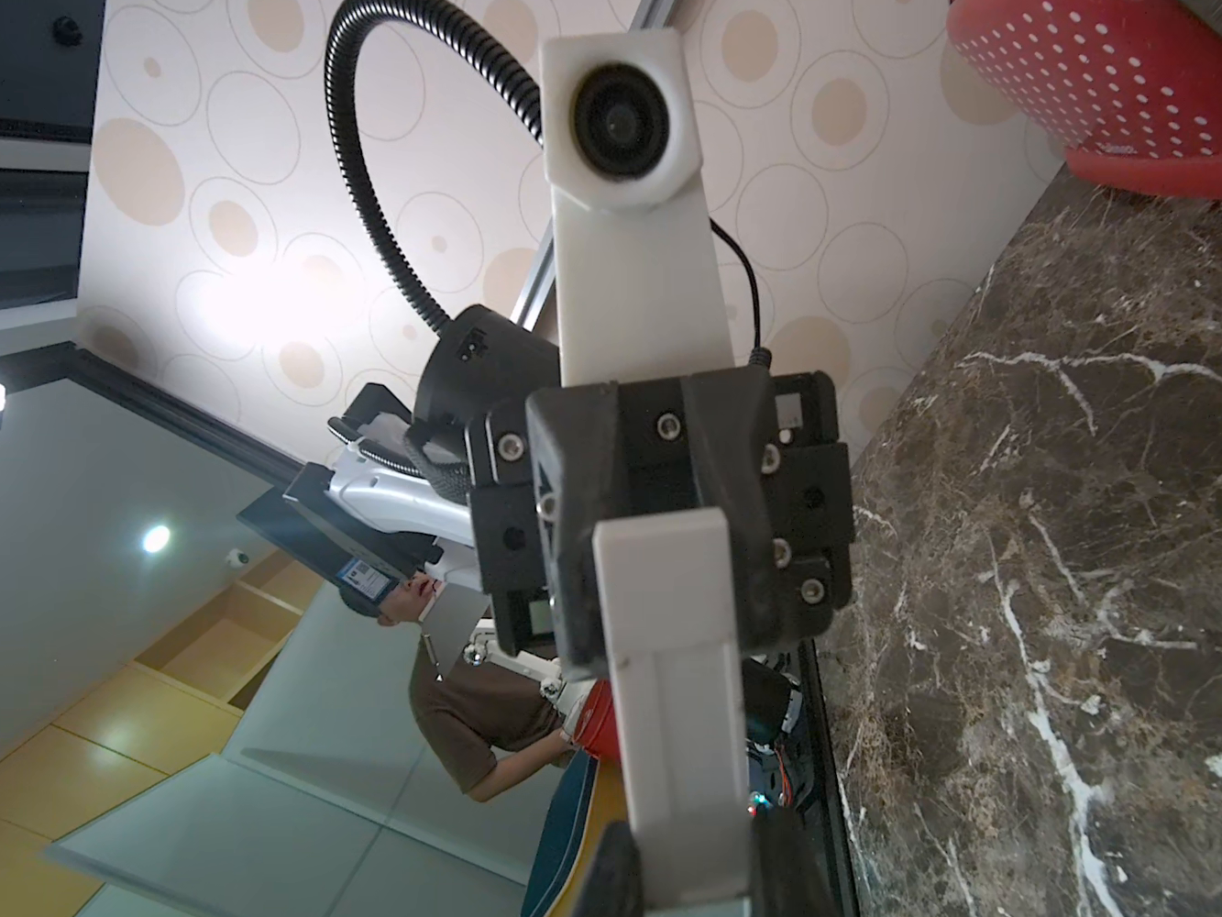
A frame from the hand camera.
Question: Measure longest side of the white USB drive. A rough figure will do.
Answer: 6 centimetres or so.

Question: Please check if the white USB drive's width goes beyond 3.3 centimetres. True or false?
Answer: False

Question: Between the white USB drive at pixel [668, 632] and the red toaster at pixel [1159, 71], what's the distance? A rough figure will do.
Answer: ~39 centimetres

